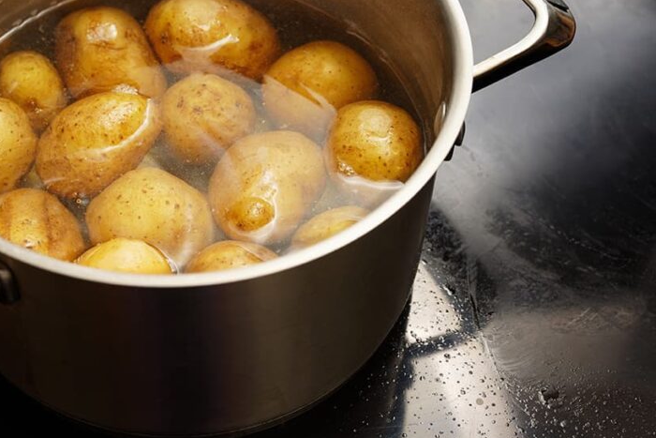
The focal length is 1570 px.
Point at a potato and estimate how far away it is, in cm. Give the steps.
Pixel: (212, 35)
Opposite edges: (146, 21), (279, 49)
Apparent size = sqrt((279 - 146)**2 + (49 - 21)**2) = 136 px
Actual size ~ 5.3 cm
Distance from the camera = focal length * actual size / apparent size = 1570 * 5.3 / 136 = 61.2 cm
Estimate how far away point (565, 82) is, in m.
0.679
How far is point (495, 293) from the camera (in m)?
0.606
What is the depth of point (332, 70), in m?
0.598
